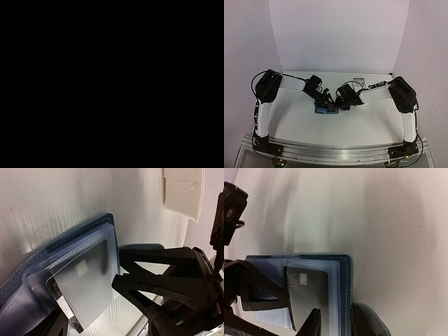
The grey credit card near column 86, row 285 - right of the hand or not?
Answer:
No.
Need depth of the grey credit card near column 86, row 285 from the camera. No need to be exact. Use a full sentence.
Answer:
Seen from the camera, the grey credit card near column 86, row 285 lies at a depth of 4 inches.
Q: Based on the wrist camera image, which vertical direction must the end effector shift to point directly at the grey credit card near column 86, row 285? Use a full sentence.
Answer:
In the camera picture, the vertical way to aim at the grey credit card near column 86, row 285 is up.
